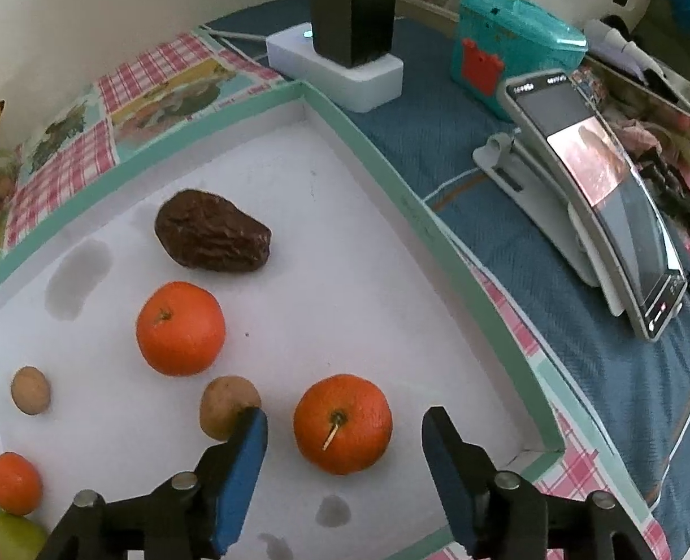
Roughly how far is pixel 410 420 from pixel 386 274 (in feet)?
0.21

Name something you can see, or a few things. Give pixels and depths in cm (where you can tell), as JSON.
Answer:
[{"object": "short stalk", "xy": [332, 436], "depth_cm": 10.1}, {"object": "small tan ball-shaped fruit", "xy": [29, 390]}, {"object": "smaller tangerine", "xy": [14, 483]}]

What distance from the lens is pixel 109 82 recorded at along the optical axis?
277mm

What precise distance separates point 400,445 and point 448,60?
0.30 metres

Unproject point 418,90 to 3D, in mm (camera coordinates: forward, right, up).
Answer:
(231, 55, 146)

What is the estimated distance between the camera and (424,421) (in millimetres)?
107

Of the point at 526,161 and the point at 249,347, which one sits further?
the point at 526,161

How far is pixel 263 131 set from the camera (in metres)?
0.20

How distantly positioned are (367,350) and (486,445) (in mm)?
66

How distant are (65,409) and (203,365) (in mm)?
99

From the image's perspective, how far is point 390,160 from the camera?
0.19m

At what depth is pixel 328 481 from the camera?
0.397ft

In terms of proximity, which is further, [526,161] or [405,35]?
[405,35]

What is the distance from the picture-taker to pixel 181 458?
4.87 inches

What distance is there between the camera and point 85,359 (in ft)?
0.47

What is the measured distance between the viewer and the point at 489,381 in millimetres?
136

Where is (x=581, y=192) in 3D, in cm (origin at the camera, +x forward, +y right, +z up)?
(14.0, 11.7, 4.8)

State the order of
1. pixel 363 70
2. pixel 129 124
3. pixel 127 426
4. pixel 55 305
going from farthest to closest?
1. pixel 129 124
2. pixel 363 70
3. pixel 55 305
4. pixel 127 426
